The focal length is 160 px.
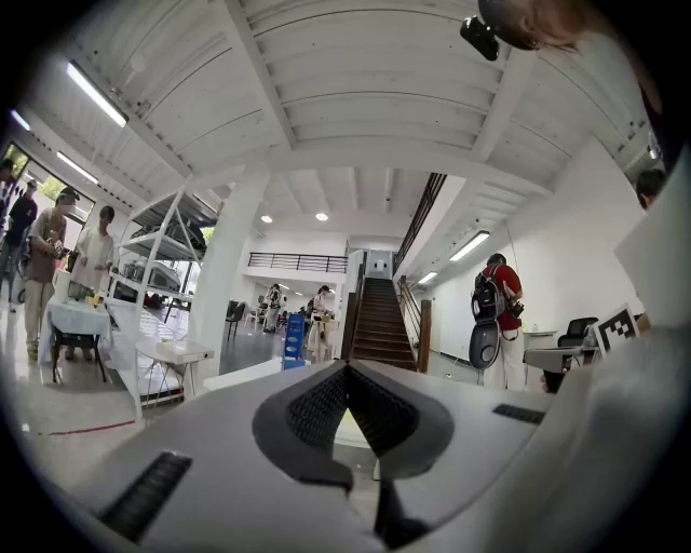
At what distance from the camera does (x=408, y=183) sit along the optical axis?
582.0 centimetres

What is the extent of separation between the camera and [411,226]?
4503 millimetres

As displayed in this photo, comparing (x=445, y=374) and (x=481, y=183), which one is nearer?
(x=481, y=183)

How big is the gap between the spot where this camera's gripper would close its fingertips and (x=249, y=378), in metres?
0.73

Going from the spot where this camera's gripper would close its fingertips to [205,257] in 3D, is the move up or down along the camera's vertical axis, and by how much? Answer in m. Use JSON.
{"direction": "up", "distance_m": 0.241}

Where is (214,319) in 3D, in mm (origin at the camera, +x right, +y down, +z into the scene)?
(-1155, 357, 1173)

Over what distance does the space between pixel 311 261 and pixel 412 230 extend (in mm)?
5038

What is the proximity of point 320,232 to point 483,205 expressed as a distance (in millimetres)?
7326

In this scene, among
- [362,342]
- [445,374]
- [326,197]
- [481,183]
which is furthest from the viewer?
[326,197]

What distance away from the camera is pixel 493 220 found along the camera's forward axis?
218.2 cm

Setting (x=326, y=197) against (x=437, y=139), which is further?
(x=326, y=197)

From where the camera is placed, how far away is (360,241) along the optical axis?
27.476ft

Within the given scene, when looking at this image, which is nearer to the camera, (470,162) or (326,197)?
(470,162)

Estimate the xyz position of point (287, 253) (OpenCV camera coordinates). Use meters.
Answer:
(-3.056, -1.300, 8.125)

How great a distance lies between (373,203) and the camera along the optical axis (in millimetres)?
7488

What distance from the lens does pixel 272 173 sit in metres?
1.74

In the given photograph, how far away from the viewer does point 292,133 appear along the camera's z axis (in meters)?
1.37

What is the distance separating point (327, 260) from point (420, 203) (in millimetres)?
5056

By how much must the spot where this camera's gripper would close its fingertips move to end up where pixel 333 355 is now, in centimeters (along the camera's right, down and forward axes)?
(-26.3, 140.2, 276.9)

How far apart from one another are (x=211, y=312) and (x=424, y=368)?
3.10 meters

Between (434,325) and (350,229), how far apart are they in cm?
578.5

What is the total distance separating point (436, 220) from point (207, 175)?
11.569ft

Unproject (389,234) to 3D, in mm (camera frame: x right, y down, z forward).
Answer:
(2075, -2123, 7681)

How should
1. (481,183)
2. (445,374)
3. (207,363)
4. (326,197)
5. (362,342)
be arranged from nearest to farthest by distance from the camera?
(207,363)
(481,183)
(445,374)
(362,342)
(326,197)

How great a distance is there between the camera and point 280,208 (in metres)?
7.99

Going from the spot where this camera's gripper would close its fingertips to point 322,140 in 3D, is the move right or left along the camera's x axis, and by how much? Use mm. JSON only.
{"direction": "left", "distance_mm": 276}

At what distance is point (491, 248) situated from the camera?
97.68 inches
